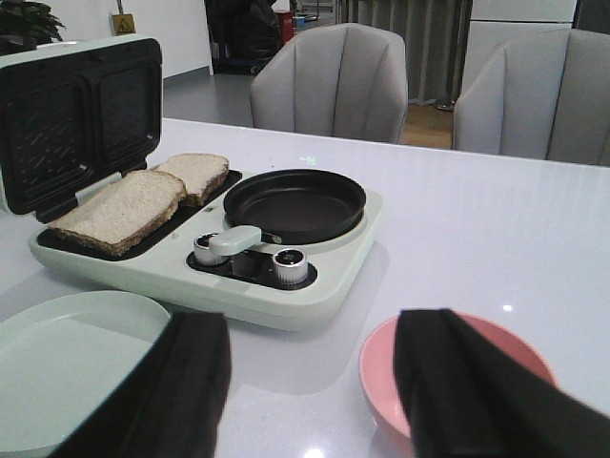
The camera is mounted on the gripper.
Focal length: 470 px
1. Camera-to-pixel (402, 301) range? Answer in a sentence.
From where the picture was taken, pixel (402, 301) is about 489 millimetres away.
2. I'm checking: pixel (583, 323) further than 970 millimetres from the camera? Reply YES or NO.
NO.
3. depth from camera for pixel (29, 83)
Answer in a sentence.
The camera is separated from pixel (29, 83) by 457 millimetres.
